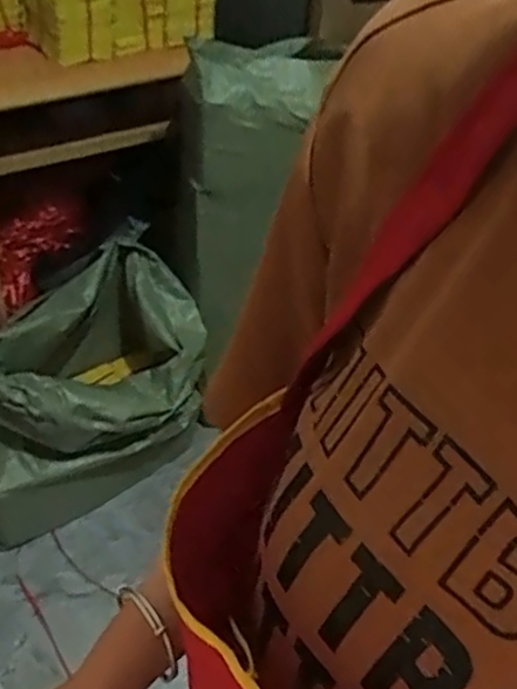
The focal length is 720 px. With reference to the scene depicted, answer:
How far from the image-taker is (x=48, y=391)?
1.44 metres

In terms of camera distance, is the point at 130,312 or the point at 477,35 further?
the point at 130,312

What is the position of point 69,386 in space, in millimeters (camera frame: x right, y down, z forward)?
(-384, 86, 1454)

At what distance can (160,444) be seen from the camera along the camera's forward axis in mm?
1722

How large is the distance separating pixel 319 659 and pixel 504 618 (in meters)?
0.06

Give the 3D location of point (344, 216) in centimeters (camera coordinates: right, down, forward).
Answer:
(2.8, -4.2, 24.6)

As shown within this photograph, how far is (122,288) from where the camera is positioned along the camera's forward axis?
1.76 meters

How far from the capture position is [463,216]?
0.20 m

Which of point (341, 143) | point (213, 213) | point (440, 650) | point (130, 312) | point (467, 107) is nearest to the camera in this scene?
point (440, 650)

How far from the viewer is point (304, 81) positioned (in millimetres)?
1447

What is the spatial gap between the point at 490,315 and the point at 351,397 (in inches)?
1.92

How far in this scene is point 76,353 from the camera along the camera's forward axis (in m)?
1.76

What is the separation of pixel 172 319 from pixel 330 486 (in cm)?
152.0

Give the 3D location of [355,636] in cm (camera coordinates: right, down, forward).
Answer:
(2.7, 8.1, 19.5)

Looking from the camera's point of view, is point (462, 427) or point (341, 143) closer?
point (462, 427)

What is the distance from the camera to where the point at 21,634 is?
4.656 ft

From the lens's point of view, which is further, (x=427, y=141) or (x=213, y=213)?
(x=213, y=213)

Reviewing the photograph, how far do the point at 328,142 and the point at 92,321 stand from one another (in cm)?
152.3

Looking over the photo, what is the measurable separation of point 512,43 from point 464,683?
164 mm

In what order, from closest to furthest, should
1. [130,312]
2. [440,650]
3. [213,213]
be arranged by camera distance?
[440,650] → [213,213] → [130,312]

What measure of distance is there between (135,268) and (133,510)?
57.0 centimetres

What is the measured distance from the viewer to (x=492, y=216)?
191 mm

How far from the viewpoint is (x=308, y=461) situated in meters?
0.22
